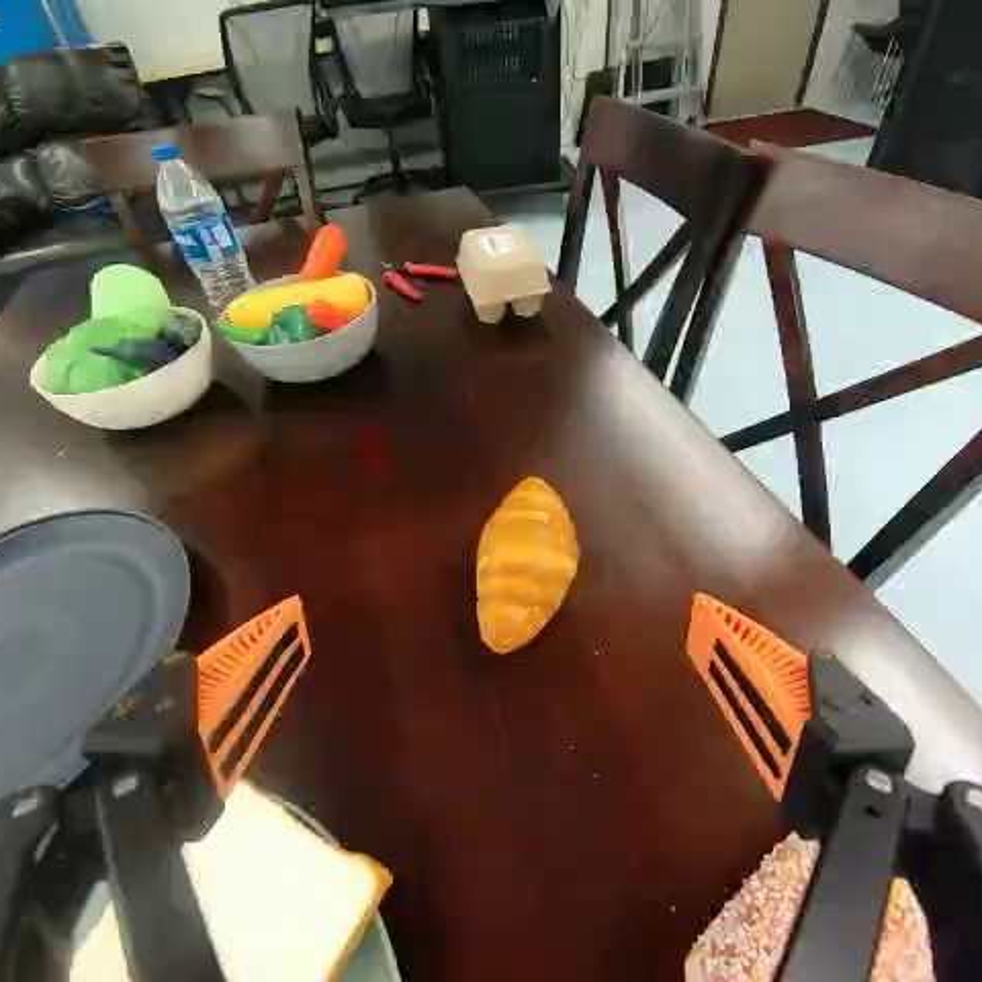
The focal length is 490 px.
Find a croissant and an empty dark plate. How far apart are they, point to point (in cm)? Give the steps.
Croissant: pixel (524, 565), depth ≈ 31.1 cm
Empty dark plate: pixel (11, 674), depth ≈ 32.5 cm
Gap in the image plane ≈ 35.7 cm
Depth gap = 32.5 − 31.1 = 1.4 cm
Distance = √(gap in the image plane² + depth gap²) = √(35.7² + 1.4²) = 35.7 cm
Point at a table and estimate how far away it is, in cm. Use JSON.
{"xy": [508, 819], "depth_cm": 25.4}
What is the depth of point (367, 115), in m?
2.735
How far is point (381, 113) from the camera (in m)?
2.744
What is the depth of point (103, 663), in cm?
32.4
